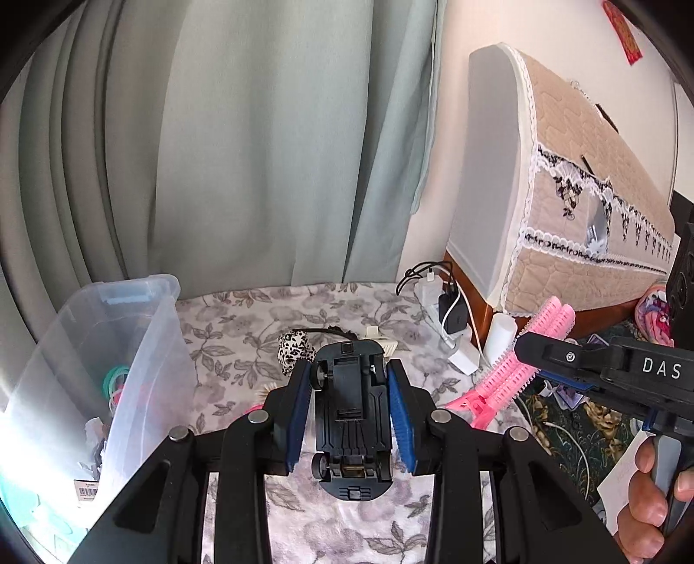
Input: Which one's nearer, the point at (525, 334) or the point at (402, 493)?
Output: The point at (525, 334)
Input: Less than 40cm between the lens and the point at (211, 306)?
Output: Nope
Input: Compute the depth of the point at (198, 181) in camera coordinates. Answer in centimeters.
Output: 35.5cm
Input: Estimate the distance that separates the point at (402, 493) and the point at (217, 338). Answer in centimeters.
Output: 37.7cm
